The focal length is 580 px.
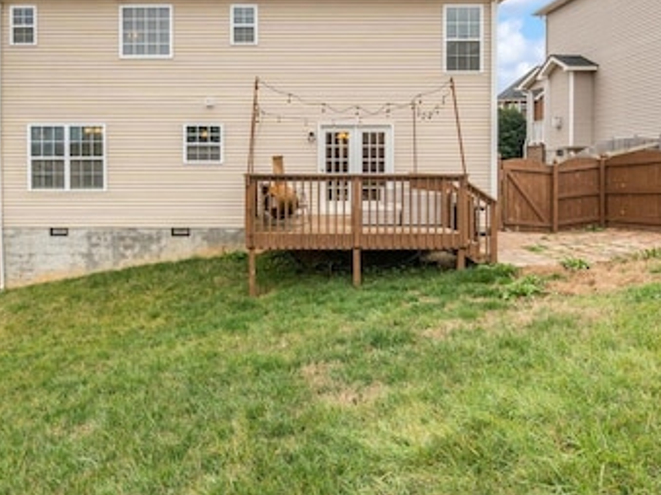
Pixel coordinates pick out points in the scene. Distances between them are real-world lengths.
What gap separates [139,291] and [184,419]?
6242 millimetres

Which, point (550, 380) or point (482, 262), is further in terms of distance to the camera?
point (482, 262)

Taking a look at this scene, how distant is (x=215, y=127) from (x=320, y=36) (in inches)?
116

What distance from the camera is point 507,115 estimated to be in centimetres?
2892

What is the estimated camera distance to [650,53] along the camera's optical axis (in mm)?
16000

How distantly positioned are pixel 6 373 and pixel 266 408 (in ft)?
12.3

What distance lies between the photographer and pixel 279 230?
29.3 feet

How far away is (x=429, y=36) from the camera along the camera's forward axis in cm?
1198

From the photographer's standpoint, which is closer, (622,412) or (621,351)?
(622,412)

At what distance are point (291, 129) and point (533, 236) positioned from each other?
18.1 feet

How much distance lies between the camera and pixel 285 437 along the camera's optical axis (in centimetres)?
381

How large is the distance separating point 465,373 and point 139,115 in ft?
31.3

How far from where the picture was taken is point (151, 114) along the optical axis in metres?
11.7

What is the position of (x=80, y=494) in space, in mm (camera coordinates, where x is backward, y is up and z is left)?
(-3336, -1387, 1428)

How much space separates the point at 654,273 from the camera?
766 centimetres

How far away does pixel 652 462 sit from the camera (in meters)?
2.98

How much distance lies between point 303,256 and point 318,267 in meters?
1.01

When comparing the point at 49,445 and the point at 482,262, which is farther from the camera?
the point at 482,262

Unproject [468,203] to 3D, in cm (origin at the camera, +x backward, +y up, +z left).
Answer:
(-885, 69, -201)

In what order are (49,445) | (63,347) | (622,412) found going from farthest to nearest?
(63,347) > (49,445) > (622,412)

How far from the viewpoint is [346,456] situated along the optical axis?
3.41 m

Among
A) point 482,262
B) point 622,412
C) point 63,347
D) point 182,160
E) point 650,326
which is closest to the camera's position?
point 622,412

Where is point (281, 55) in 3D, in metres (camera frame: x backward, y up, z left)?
(-11.83, 4.07, 1.05)
